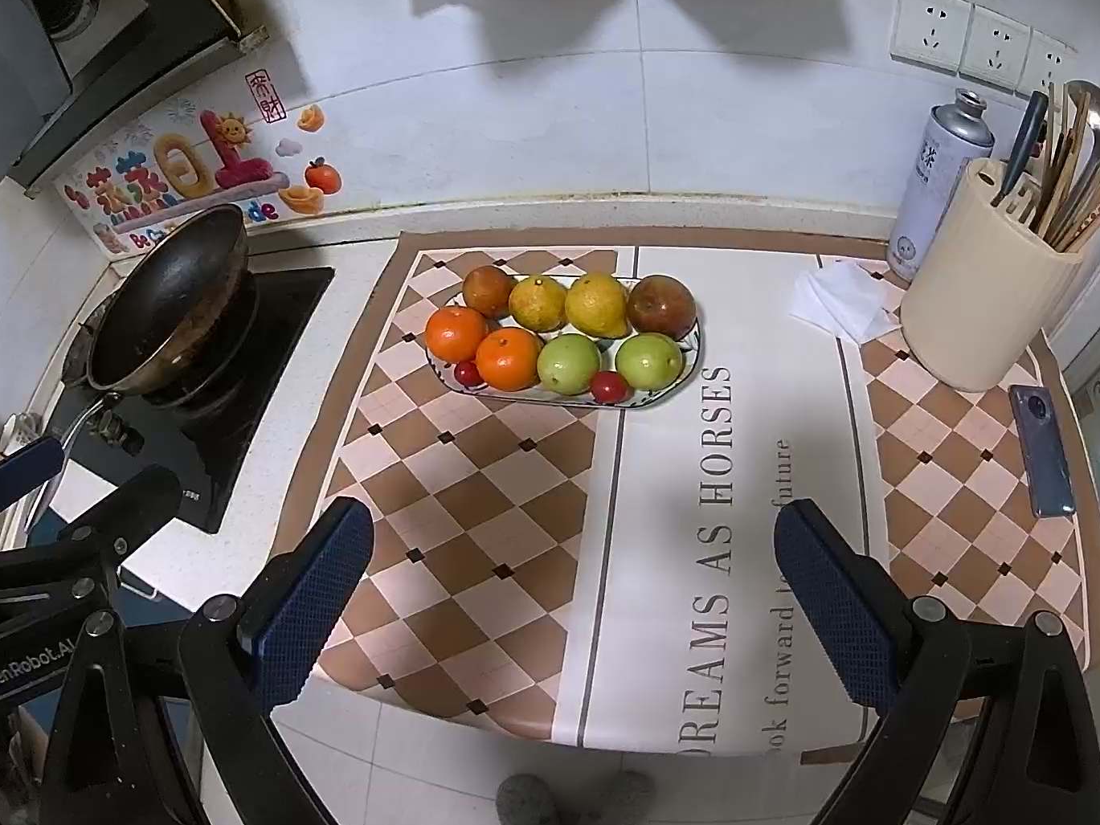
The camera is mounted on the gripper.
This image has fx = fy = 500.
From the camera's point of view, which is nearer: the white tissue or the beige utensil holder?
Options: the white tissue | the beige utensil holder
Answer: the beige utensil holder
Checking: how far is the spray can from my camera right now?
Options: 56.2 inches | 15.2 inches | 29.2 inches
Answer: 15.2 inches
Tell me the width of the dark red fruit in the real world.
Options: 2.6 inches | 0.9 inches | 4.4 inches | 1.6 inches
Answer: 2.6 inches
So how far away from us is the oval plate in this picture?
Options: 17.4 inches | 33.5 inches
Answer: 17.4 inches
